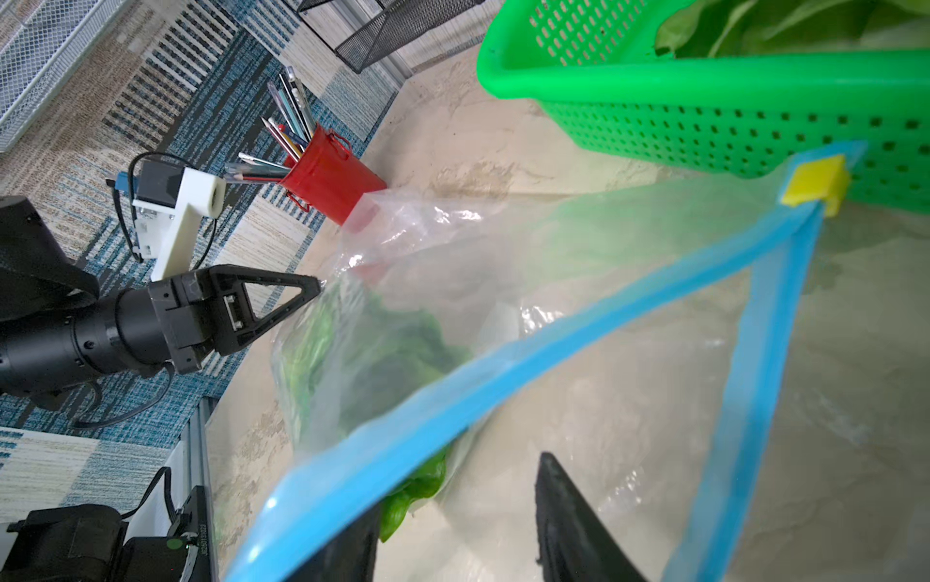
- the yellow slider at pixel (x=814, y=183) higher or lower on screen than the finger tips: Higher
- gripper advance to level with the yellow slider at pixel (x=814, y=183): 49 millimetres
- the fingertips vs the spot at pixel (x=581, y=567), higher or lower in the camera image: Higher
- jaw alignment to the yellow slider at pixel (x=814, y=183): Right 117 millimetres, up 69 millimetres
